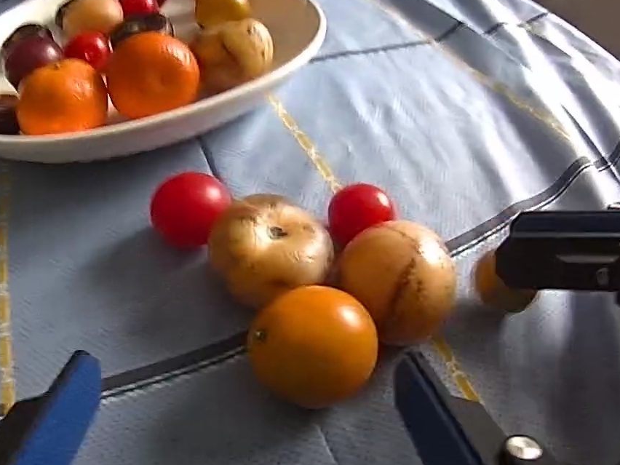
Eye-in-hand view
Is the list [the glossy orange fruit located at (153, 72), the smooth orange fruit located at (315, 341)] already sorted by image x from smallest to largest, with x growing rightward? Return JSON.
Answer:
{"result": "yes"}
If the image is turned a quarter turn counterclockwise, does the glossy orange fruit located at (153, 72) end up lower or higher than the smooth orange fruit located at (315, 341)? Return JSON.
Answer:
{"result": "lower"}
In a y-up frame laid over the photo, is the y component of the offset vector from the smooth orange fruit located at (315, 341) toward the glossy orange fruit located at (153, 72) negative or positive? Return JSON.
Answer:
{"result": "positive"}
